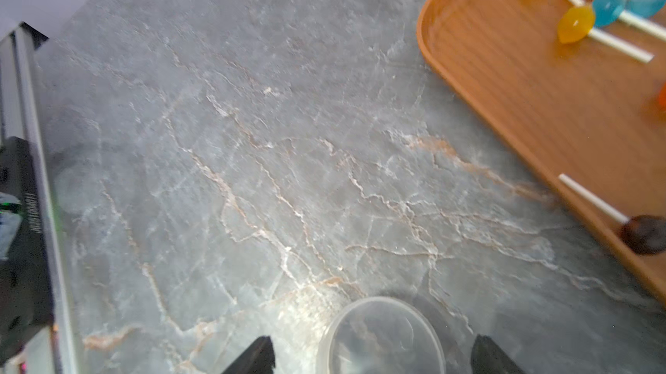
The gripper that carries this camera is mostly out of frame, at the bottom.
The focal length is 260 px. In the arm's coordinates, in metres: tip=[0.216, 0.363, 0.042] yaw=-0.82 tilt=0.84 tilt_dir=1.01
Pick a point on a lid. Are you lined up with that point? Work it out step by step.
Lid: pixel (382, 369)
Spot straight below the gripper: (387, 344)
Gap right in the picture ≈ -0.002 m
Gap up in the picture ≈ -0.010 m
Picture right, in the arm's axes = (cos(yaw), sin(yaw)) = (cos(-0.82), sin(-0.82)) = (0.682, -0.731)
Picture up, in the arm's axes = (-sin(yaw), cos(yaw)) = (0.731, 0.682)
Move = gap right × picture right + gap up × picture up = -0.002 × (0.682, -0.731) + (-0.010) × (0.731, 0.682) = (-0.009, -0.005) m
New position = tip + move = (0.216, 0.363) + (-0.009, -0.005) = (0.207, 0.358) m
Length of the move = √((-0.009)² + (-0.005)²) = 0.010 m
Lined up (within 0.02 m)? 0.010 < 0.02, so yes
